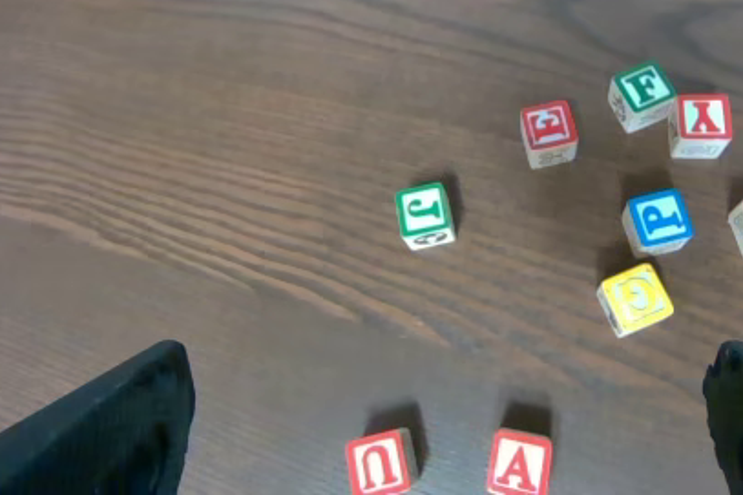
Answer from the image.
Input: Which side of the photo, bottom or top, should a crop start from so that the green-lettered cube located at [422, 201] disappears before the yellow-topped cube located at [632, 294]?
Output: top
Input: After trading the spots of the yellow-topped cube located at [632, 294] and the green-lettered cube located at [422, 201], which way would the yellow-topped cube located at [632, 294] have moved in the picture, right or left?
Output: left
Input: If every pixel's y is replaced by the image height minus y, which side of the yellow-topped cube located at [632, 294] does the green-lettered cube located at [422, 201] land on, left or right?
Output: left
